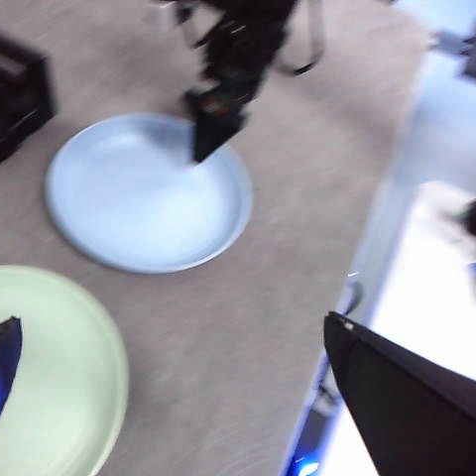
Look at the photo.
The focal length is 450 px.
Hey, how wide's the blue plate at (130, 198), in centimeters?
Somewhere near 20.6 cm.
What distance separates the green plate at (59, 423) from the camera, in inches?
Looks like 13.7 in.
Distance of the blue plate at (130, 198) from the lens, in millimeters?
It's 469 mm away.
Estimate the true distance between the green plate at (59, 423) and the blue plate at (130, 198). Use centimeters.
Roughly 22.5 cm.
